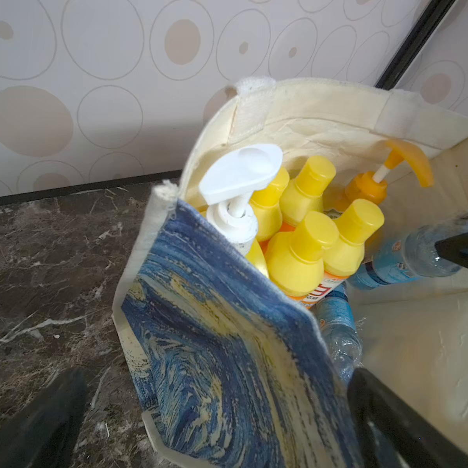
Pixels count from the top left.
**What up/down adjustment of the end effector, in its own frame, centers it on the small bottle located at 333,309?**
Down by 16.4 centimeters.

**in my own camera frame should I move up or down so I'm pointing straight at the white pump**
Up.

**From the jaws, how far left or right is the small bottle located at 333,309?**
Right by 16.1 centimeters.

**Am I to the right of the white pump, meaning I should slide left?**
No.

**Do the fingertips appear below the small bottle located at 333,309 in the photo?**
Yes.

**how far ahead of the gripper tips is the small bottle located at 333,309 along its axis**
21.7 centimeters.

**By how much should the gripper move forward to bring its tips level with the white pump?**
6.6 centimeters.

